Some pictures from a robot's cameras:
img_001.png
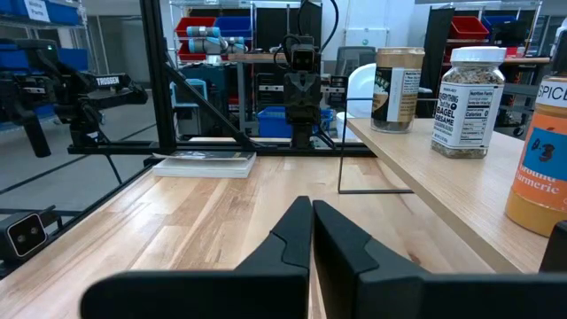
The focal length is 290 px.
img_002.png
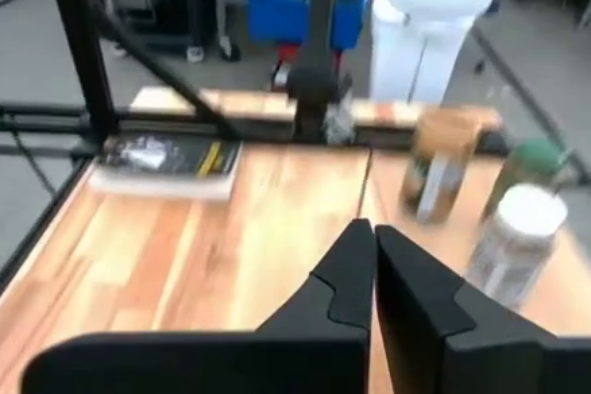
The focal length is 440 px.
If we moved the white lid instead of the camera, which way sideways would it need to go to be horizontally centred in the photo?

left

